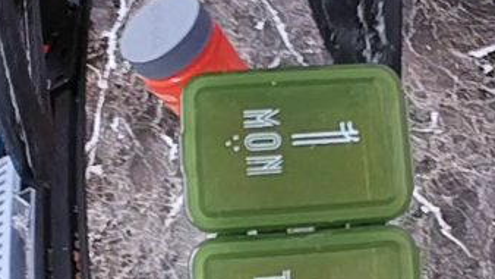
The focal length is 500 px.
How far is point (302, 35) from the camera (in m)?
0.365
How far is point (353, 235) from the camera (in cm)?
8.6
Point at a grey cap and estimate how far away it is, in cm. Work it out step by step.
Location: (167, 33)
Opposite edges: (135, 67), (198, 3)
Span in pixels = √((198 - 135)² + (67 - 3)²) = 90 px
True span ≈ 4.6 cm
Distance = focal length × true span / span in pixels = 500 × 4.6 / 90 = 25.6 cm
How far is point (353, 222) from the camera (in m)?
0.087
